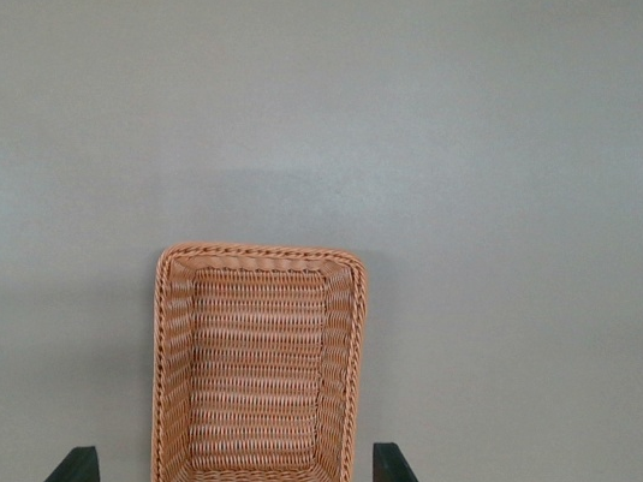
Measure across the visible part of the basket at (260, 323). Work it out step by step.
True size: about 23.8 cm
Opposite edges: (156, 380), (357, 384)
Size in the image = sqrt((357 - 156)^2 + (384 - 380)^2) = 201 px
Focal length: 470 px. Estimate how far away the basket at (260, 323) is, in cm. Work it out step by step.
Depth = focal length * true size / size in the image = 470 * 23.8 / 201 = 55.7 cm
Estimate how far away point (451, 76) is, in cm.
56.0
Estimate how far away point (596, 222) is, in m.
0.585
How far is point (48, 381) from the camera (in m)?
0.604
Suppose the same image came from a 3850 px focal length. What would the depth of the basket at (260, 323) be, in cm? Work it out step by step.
Depth = focal length * true size / size in the image = 3850 * 23.8 / 201 = 455.9 cm
